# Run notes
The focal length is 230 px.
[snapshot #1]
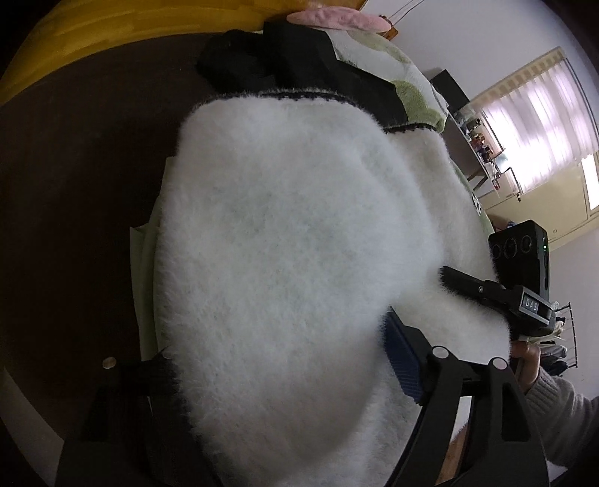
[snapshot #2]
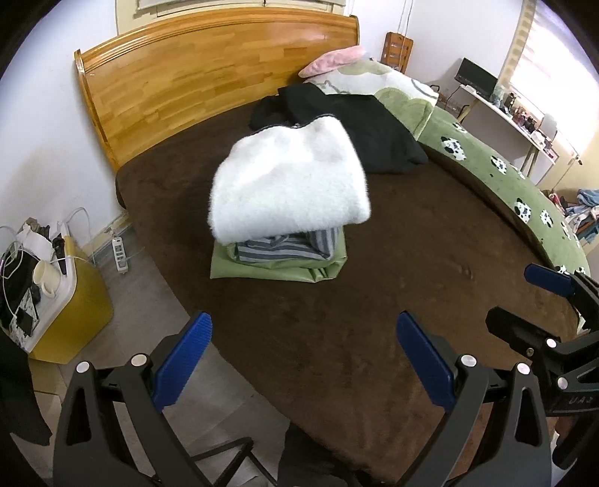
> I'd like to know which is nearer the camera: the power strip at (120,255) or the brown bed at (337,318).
the brown bed
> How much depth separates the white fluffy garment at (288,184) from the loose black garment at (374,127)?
approx. 315mm
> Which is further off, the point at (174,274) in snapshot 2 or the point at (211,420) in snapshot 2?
the point at (211,420) in snapshot 2
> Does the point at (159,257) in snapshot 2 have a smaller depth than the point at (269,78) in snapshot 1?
no
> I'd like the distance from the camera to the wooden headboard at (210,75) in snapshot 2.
approx. 634mm
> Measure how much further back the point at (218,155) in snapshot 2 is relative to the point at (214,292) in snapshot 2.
approx. 210mm
